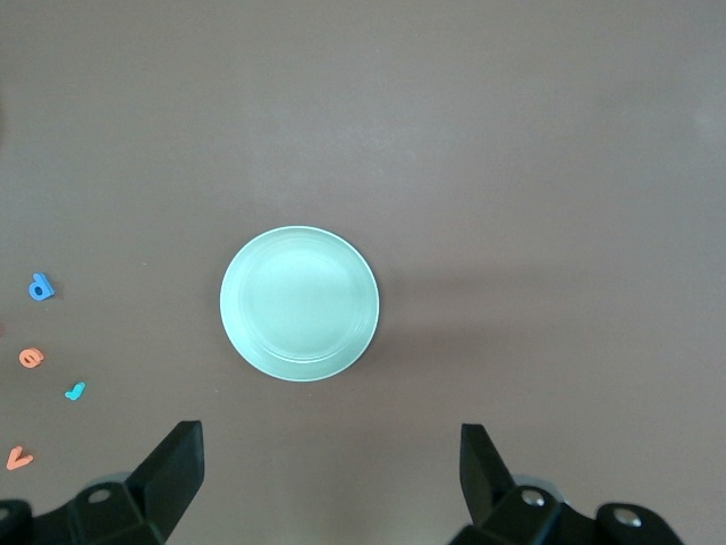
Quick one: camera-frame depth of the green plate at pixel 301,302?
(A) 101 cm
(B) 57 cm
(B)
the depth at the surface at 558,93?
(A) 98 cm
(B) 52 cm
(B)
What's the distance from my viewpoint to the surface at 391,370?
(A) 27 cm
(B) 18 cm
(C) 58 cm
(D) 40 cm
(C)
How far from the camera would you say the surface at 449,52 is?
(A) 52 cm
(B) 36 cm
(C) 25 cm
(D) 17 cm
(A)
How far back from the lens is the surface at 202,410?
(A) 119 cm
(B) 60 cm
(B)
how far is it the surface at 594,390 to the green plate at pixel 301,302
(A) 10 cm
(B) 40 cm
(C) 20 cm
(B)
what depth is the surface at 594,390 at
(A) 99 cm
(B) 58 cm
(B)
